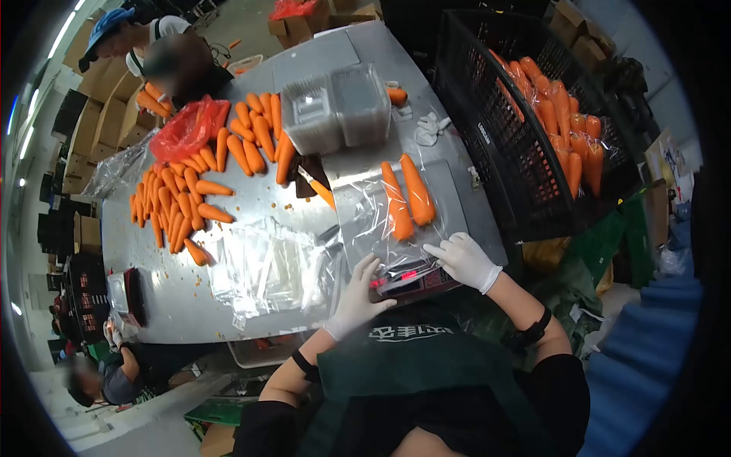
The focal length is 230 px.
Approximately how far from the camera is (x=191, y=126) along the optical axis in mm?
863

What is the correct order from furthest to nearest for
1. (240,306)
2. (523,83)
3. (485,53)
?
(240,306), (523,83), (485,53)

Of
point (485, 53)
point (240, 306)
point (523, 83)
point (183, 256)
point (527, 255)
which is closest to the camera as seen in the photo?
point (485, 53)

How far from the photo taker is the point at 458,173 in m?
0.624

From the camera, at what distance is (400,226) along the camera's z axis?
49.3 centimetres

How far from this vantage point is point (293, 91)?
22.31 inches

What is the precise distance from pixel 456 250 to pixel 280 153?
1.883ft

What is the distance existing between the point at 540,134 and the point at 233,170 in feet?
3.027

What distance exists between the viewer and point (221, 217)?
0.728m

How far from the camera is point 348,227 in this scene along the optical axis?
558mm

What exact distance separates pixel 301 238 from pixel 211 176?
0.489 m

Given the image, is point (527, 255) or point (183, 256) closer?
point (183, 256)

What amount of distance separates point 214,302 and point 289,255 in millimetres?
385

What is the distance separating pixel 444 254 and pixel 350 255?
0.219 metres

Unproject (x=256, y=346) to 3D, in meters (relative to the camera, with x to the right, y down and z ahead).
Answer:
(-0.693, 0.872, 1.421)

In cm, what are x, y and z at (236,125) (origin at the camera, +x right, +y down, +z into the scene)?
(-41.4, -35.4, 70.2)

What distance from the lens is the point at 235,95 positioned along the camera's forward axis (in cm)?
81.6

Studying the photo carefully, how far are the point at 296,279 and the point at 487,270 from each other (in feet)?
1.660

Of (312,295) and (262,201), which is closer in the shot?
(312,295)

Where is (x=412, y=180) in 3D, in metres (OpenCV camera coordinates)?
(0.134, -0.102, 0.510)

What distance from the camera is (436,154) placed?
63.8 cm

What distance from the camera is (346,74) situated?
1.774ft
